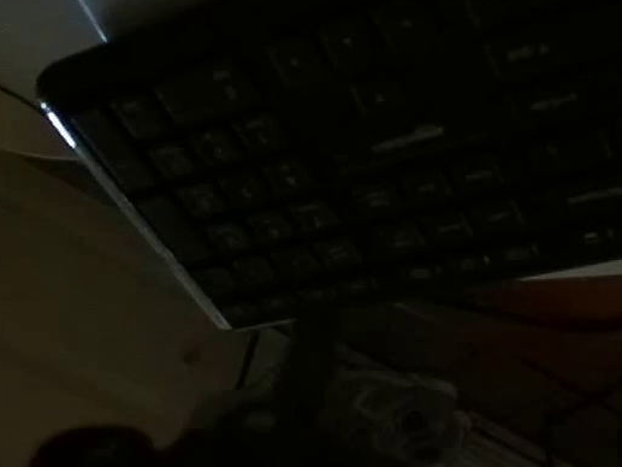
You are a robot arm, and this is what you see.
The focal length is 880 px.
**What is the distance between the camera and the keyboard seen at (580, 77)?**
10.1 inches

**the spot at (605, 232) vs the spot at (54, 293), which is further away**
the spot at (54, 293)

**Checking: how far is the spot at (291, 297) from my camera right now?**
14.0 inches

